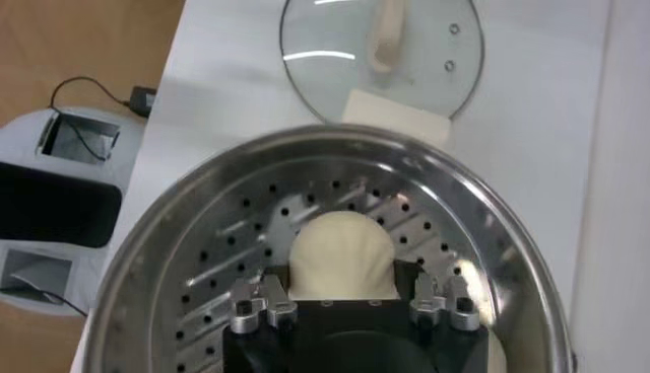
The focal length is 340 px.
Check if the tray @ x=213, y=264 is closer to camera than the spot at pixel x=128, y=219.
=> Yep.
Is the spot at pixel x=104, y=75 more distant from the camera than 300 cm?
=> Nope.
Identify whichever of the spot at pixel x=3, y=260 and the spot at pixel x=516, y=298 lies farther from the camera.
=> The spot at pixel x=3, y=260.
